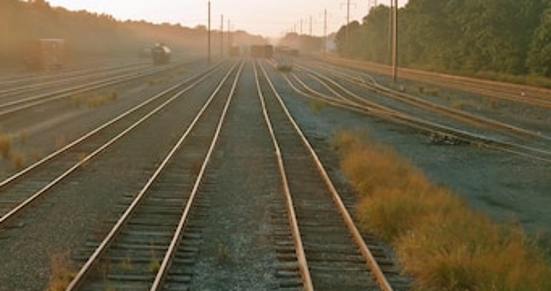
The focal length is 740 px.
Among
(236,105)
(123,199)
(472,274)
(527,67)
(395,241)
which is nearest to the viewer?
(472,274)

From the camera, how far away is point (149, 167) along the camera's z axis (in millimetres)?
18025

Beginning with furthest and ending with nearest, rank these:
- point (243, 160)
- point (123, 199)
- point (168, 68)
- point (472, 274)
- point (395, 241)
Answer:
1. point (168, 68)
2. point (243, 160)
3. point (123, 199)
4. point (395, 241)
5. point (472, 274)

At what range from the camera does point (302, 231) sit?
11.9 meters

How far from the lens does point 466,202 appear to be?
49.7 feet

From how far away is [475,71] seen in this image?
61712 mm

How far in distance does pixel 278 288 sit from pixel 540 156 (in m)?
13.8

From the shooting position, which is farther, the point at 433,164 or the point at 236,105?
the point at 236,105

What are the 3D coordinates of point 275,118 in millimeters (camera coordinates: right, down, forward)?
(-7, -1081, 30395)

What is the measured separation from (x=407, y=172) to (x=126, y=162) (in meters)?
7.03

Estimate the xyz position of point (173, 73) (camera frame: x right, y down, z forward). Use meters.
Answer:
(-9.37, -6.59, 68.35)

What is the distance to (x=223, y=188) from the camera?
51.7ft

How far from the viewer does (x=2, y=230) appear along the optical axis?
11.7 metres

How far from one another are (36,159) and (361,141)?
9221 millimetres

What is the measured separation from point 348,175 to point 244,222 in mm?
5109

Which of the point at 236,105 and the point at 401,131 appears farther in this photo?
the point at 236,105

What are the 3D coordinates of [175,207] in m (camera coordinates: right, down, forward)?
(-1.84, 1.14, 13.57)

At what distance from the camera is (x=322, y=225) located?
40.7ft

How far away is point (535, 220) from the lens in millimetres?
14014

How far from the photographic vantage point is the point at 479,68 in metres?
62.1

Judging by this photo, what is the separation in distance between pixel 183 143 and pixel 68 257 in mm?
12461

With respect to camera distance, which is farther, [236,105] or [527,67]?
[527,67]

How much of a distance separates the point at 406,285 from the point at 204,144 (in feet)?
44.7
